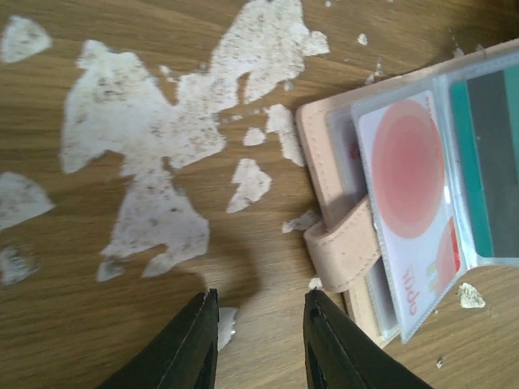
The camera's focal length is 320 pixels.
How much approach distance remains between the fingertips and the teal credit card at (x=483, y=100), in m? That'd be 0.061 m.
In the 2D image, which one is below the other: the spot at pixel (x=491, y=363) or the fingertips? The spot at pixel (x=491, y=363) appears below the fingertips in the 2D image.
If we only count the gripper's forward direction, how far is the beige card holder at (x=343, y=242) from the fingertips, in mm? Approx. 16 mm.
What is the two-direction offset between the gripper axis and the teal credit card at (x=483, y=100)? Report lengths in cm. You'd move 9.1 cm to the right and 5.2 cm up.
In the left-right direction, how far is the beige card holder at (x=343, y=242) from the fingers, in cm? 2.7 cm to the right, roughly.
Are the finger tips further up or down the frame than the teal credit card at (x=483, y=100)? The finger tips are further down in the frame.
